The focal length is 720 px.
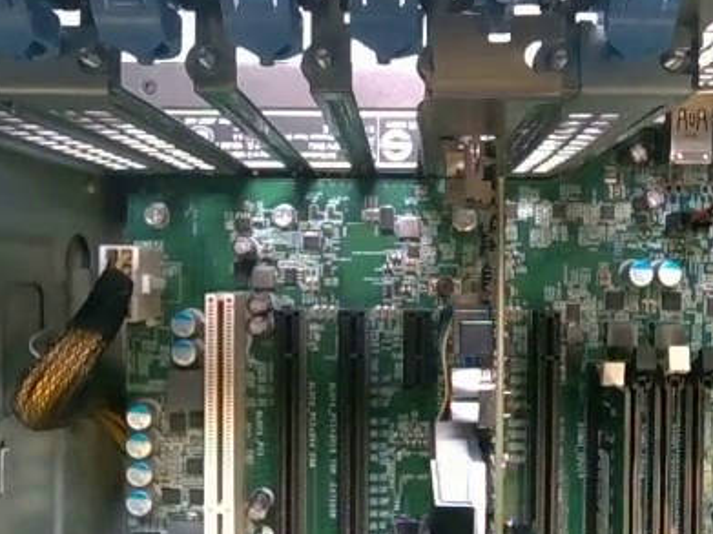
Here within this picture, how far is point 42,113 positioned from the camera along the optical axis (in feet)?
0.478

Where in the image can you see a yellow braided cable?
[72, 367]

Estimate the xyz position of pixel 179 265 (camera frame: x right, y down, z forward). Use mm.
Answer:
(-57, -1, 239)

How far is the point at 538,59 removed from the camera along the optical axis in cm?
12.4

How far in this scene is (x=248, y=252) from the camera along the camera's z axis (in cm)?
23.2

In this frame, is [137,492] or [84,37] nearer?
[84,37]

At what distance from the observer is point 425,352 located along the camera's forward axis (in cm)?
22.9

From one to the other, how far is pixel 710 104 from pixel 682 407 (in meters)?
0.095

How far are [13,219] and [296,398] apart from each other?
0.098m

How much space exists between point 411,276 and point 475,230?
2.6cm

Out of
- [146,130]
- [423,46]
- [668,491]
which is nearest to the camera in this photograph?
[423,46]

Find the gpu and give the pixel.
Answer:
[467, 431]

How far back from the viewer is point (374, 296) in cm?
23.5

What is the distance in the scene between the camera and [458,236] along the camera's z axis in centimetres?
23.3

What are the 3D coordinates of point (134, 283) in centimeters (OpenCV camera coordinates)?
(-6.5, 0.5, 21.4)

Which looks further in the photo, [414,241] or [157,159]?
[414,241]

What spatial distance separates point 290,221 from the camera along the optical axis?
0.236 metres

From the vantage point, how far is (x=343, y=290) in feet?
0.772

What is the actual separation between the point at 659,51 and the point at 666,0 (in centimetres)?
1.3

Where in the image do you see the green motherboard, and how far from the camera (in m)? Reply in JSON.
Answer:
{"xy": [371, 248], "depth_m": 0.235}
